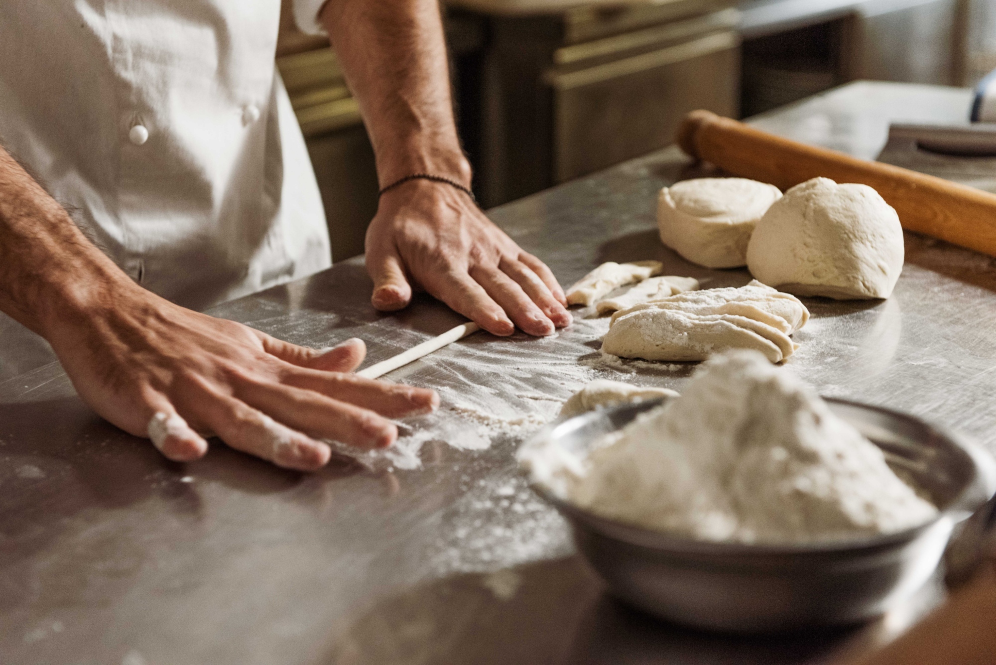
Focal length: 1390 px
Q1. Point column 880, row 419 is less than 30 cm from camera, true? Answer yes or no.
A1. No.

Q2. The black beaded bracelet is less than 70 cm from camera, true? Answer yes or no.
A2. No.

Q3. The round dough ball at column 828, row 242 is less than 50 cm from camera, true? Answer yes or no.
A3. No.

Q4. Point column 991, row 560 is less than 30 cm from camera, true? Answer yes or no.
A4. No.

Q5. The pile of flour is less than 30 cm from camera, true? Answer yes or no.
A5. No.

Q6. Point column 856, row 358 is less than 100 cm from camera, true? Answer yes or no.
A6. Yes.

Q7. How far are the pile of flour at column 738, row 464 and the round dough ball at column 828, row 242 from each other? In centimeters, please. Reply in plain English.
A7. roughly 33.4 cm

